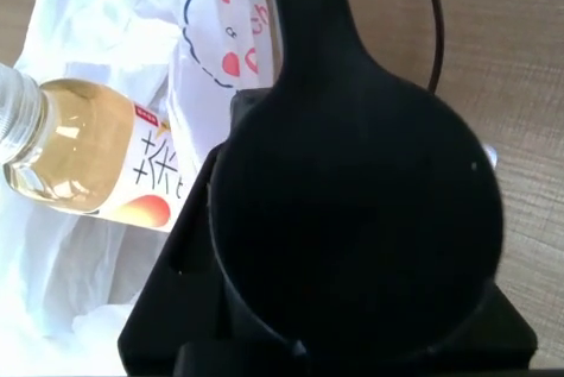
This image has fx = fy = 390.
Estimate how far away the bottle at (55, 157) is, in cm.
18.0
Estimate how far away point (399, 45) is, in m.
0.273
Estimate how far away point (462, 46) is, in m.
0.255
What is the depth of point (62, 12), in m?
0.269
